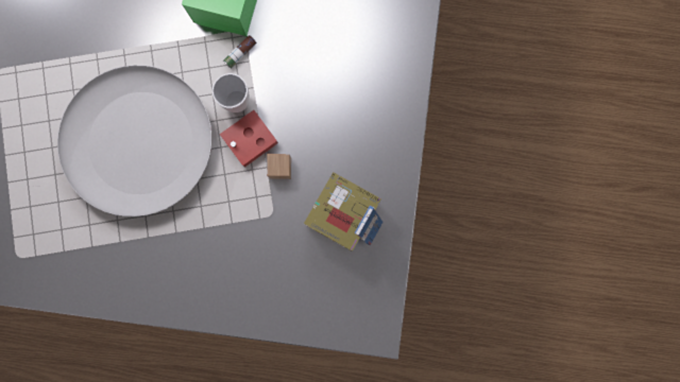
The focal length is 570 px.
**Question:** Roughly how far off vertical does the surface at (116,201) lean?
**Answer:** 67 deg

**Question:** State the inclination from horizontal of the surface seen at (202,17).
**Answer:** 90 deg

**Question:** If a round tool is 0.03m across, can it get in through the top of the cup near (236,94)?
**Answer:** yes

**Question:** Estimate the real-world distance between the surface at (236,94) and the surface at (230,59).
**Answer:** 0.07m

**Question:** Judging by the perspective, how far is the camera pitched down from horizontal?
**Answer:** 84 deg

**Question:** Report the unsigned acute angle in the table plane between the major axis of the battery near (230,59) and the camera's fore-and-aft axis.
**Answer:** 43 deg

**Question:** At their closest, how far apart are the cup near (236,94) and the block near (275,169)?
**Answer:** 0.09m

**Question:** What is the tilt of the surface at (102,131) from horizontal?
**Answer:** 0 deg

